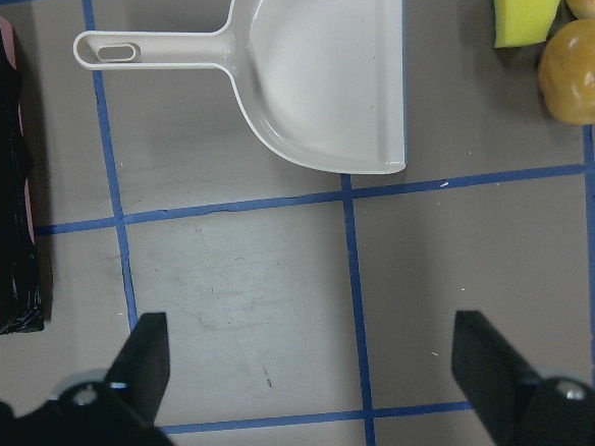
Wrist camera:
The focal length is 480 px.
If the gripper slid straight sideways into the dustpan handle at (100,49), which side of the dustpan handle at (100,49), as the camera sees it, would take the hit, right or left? right
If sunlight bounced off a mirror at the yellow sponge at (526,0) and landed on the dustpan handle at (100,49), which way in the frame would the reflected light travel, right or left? left
